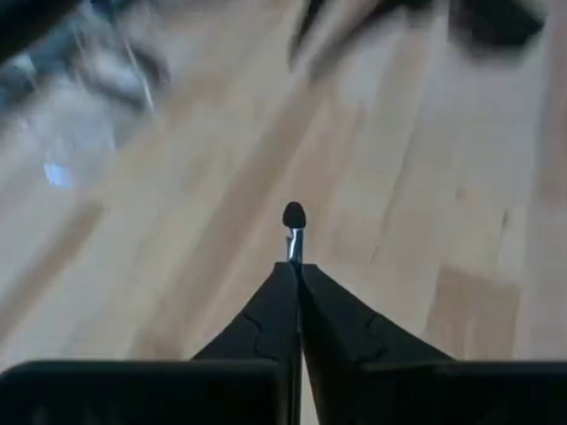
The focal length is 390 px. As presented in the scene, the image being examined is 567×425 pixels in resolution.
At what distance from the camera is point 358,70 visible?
39.3 cm

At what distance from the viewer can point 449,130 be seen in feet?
1.078

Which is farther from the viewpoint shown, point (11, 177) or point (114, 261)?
point (11, 177)

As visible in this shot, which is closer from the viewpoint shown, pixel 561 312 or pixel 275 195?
pixel 561 312

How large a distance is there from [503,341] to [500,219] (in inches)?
3.41

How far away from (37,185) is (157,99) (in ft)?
0.485

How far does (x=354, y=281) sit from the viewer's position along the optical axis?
259mm

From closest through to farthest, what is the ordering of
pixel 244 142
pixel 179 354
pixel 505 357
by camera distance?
pixel 505 357
pixel 179 354
pixel 244 142

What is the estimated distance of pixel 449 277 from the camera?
0.253 meters

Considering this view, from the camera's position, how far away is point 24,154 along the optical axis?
383 millimetres

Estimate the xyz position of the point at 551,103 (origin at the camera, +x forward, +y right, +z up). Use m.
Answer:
(0.332, 0.222, 0.090)

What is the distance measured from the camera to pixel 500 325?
23.1 cm

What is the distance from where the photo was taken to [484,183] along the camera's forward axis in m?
0.293

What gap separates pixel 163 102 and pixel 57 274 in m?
0.205

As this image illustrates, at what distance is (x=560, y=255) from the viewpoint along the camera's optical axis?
0.253 m

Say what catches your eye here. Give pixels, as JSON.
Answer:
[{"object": "slim makeup brush", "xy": [294, 225]}]

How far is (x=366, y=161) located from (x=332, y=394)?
264mm

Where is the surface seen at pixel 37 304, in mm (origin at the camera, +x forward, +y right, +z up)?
(276, -182, -68)
